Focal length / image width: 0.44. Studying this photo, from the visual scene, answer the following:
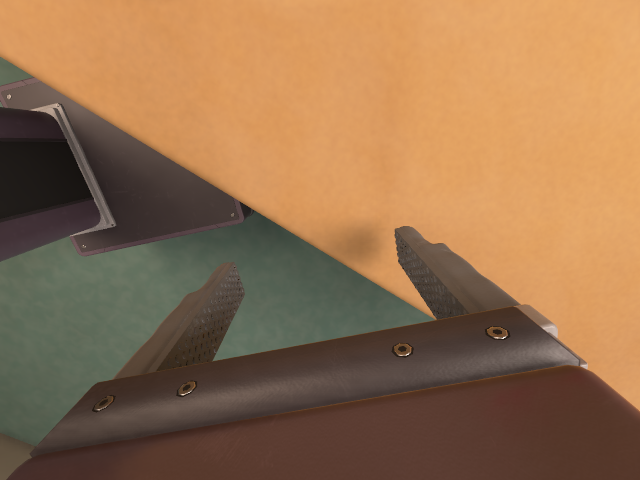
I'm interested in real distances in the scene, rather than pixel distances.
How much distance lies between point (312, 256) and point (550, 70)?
2.777ft

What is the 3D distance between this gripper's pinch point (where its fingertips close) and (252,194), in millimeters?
63

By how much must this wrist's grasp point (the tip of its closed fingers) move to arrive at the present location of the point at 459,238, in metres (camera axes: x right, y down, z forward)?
(0.100, -0.015, 0.021)

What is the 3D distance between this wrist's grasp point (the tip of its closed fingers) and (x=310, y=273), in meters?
0.831

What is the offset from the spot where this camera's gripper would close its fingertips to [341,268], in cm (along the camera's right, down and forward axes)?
(7.6, 8.4, 81.8)

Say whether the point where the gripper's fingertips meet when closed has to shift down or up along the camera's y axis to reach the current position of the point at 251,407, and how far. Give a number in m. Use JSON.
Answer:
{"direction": "down", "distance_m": 0.020}

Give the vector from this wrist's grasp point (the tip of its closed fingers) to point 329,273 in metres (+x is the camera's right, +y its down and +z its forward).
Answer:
(0.035, 0.101, 0.824)

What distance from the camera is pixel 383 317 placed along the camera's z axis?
106.6 cm

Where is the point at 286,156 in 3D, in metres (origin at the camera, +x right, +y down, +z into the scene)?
(-0.022, -0.054, 0.189)

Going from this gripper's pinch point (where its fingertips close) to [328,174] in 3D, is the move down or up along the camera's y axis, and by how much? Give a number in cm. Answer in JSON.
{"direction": "up", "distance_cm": 5.7}

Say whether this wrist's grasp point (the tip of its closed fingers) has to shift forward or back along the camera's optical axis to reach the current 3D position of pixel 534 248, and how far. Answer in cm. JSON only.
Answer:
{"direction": "forward", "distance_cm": 2.4}

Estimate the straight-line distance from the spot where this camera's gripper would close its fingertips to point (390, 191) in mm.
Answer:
69

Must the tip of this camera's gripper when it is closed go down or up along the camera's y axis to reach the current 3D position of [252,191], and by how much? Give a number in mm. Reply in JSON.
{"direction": "up", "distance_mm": 47}

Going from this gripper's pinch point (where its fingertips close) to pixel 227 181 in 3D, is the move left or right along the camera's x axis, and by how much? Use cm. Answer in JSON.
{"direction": "left", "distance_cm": 5.9}

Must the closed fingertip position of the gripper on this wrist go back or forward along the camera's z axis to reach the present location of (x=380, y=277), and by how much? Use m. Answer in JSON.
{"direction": "forward", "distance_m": 0.031}

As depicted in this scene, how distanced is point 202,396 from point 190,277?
1.042m

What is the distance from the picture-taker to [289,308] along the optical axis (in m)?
1.053

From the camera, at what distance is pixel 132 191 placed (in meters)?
0.677

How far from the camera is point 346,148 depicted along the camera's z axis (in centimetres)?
18.7

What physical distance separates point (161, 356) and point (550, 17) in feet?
0.844
